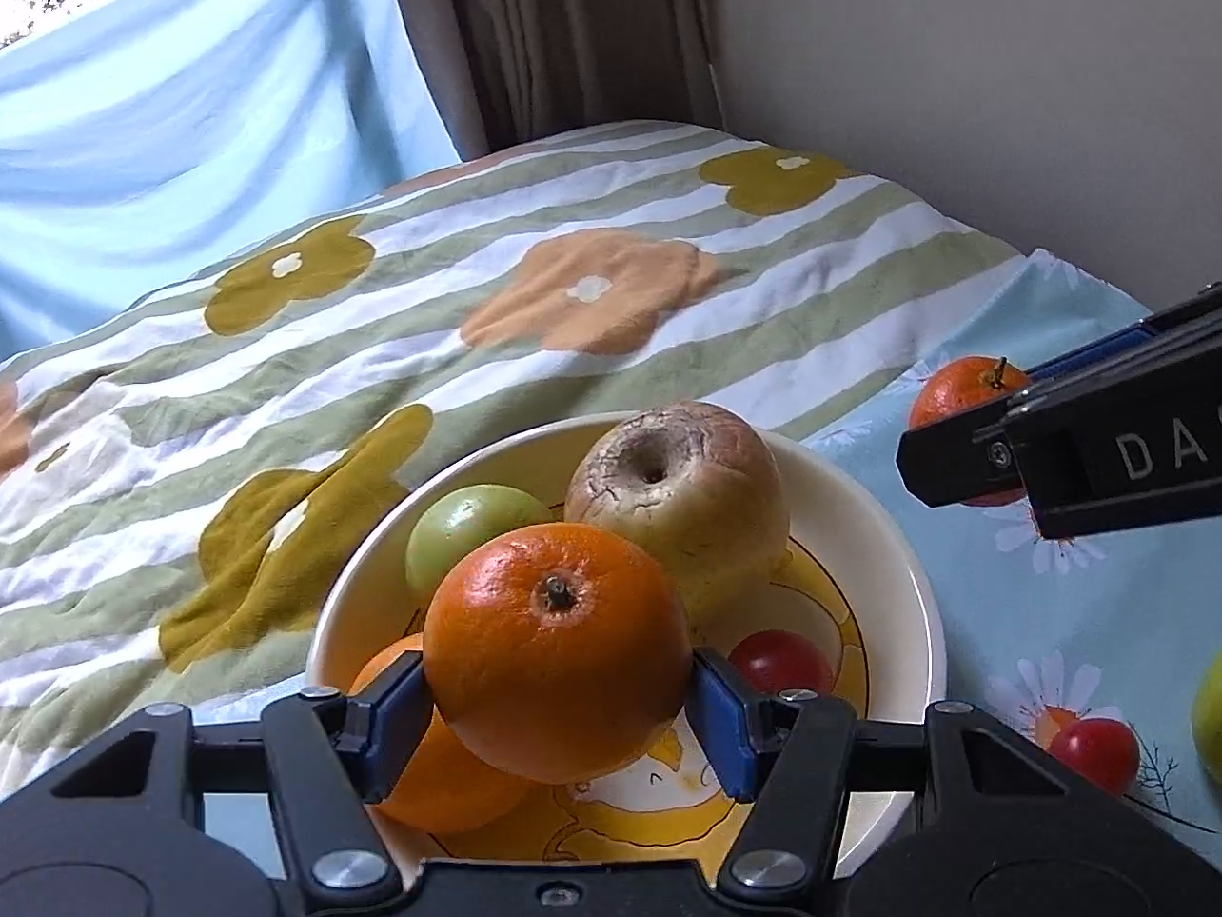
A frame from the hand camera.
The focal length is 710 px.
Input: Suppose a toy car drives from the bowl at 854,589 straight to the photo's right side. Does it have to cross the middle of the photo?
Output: no
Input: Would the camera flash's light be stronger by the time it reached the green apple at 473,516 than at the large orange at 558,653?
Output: no
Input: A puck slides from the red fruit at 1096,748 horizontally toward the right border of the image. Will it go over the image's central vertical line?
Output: no
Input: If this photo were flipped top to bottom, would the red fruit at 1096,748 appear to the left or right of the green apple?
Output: right
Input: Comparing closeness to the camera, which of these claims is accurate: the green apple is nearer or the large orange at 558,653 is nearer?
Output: the large orange is nearer
